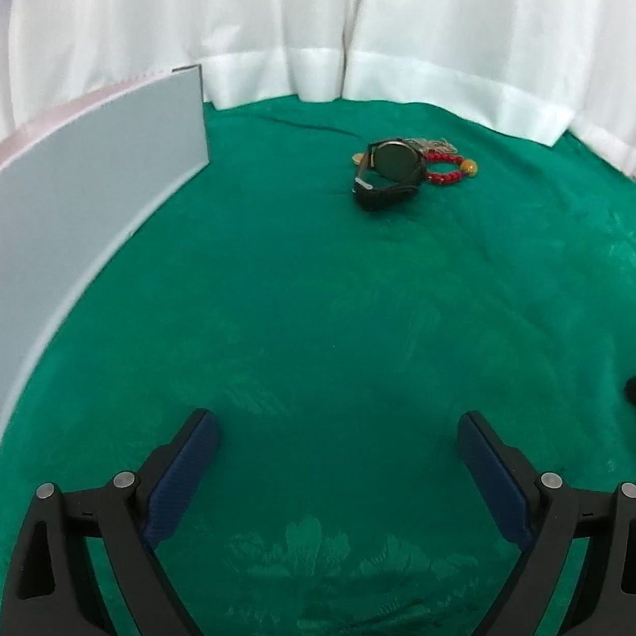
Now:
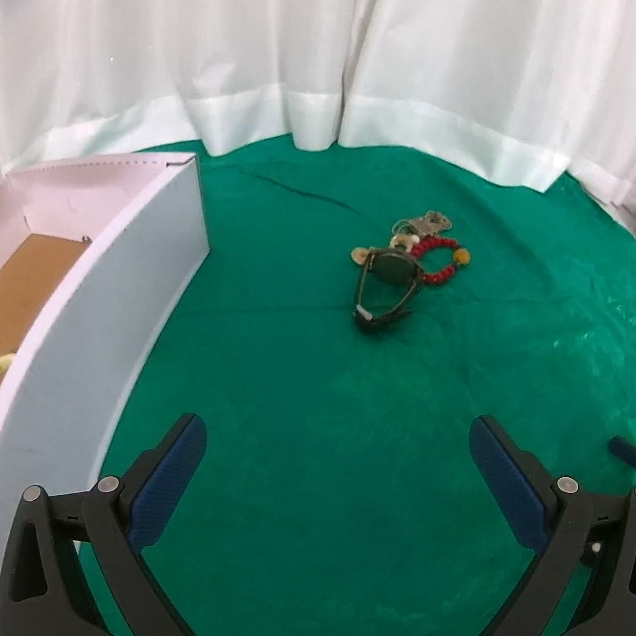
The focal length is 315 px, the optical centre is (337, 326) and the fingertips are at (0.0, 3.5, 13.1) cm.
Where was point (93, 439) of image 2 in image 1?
[54, 294]
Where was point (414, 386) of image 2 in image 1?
[426, 255]
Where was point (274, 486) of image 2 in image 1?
[250, 342]
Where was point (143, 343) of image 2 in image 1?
[126, 223]
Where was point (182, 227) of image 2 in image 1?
[183, 123]
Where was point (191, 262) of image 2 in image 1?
[188, 166]
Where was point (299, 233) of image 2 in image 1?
[301, 148]
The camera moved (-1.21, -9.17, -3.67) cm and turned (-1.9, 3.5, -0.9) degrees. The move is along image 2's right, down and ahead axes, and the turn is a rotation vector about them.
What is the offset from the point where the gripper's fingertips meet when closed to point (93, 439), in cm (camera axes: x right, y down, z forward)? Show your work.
Same point in image 1: (54, 294)
Lens distortion: too large to triangulate
Estimated depth: about 14.4 cm
Right of the camera: about -15.4 cm
Down from the camera: about 7.1 cm
Offset = (right, down, depth) - fingertips = (-15.4, 7.1, 14.4) - (0.0, 3.5, 13.1) = (-15.4, 3.6, 1.3) cm
Between the fingers? no
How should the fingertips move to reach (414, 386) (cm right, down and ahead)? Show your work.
Same point in image 1: (426, 255)
Lens distortion: small
Corrected for the turn = (426, 255) rotated by (1.9, -3.5, 0.9) degrees = (407, 246)
Disparity in y = 246 - 386 = -140 px
Pixels from centre = 246 - 326 = -80 px
Depth = (focal length * move down - pixels from centre * move ahead) / disparity = (315 * (-9.17) - (-80) * (-3.67)) / (-140) = (-2888.55 - 293.6) / (-140) = -3182.15 / (-140) = 22.7 cm
Right of the camera: about 5.7 cm
Down from the camera: about 4.5 cm
Offset = (right, down, depth) - fingertips = (5.7, 4.5, 22.7) - (0.0, 3.5, 13.1) = (5.7, 1.0, 9.6) cm
Between the fingers? no
